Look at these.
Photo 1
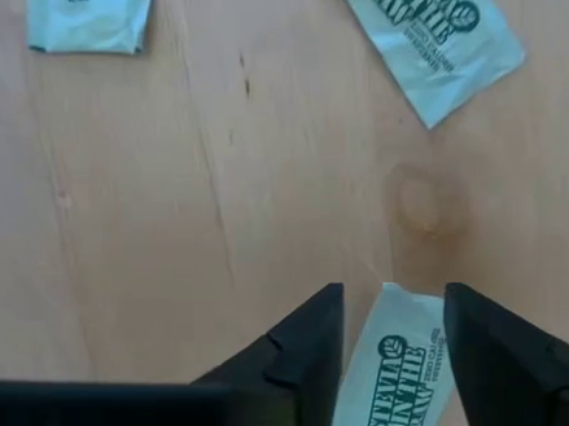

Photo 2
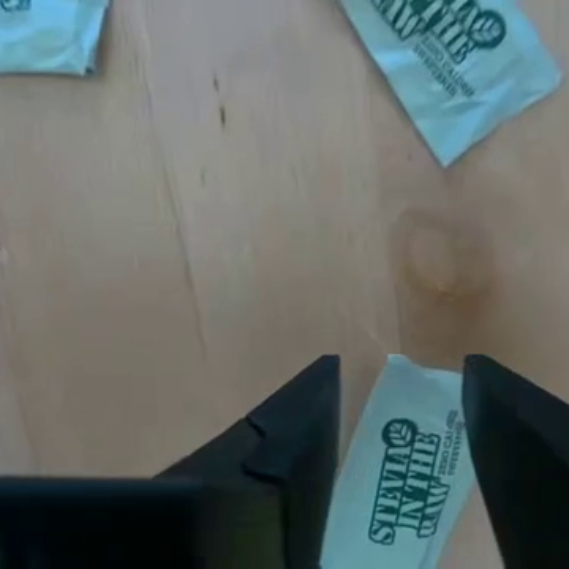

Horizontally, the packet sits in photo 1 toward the right.
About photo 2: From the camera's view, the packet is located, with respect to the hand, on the right.
